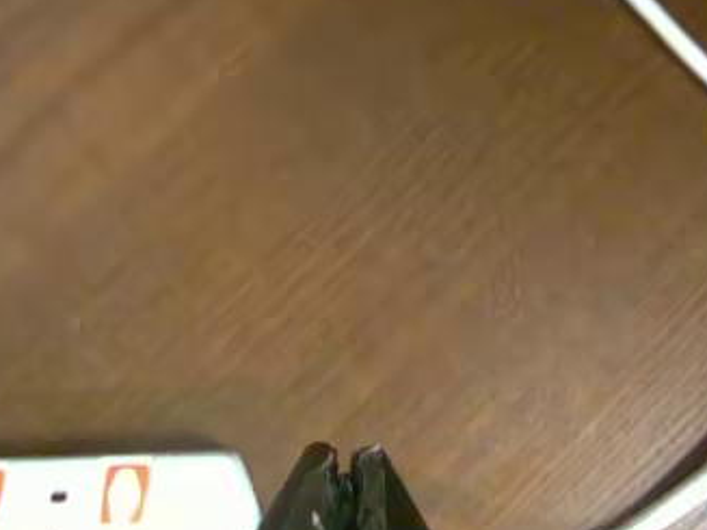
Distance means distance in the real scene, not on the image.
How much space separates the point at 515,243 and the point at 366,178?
7.1 centimetres

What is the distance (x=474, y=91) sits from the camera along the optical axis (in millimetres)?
318

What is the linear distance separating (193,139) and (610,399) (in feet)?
0.697

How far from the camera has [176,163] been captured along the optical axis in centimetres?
31.6

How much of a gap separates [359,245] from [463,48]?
106mm

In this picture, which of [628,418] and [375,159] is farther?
[375,159]

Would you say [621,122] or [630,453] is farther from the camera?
[621,122]

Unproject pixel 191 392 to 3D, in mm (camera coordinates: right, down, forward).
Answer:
(-68, 53, 296)

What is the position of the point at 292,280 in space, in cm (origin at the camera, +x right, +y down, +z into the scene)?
(-2.6, 0.6, 30.4)

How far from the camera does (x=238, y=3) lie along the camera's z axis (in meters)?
0.330

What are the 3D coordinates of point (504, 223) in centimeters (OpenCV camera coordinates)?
(6.6, -1.8, 30.6)

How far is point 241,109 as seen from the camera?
0.320 metres

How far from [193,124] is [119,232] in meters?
0.059

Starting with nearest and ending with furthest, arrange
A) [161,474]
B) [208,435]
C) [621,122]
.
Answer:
[161,474] < [208,435] < [621,122]

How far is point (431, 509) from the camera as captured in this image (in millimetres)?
285

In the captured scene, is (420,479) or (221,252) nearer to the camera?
(420,479)

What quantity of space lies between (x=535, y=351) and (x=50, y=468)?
19.8 cm

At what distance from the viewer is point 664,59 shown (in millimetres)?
318

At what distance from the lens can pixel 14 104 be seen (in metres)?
0.324

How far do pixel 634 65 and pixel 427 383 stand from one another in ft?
0.570

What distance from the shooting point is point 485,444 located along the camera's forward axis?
0.289 m

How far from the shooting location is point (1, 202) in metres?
0.314

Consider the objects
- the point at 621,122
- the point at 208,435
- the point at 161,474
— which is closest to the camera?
the point at 161,474
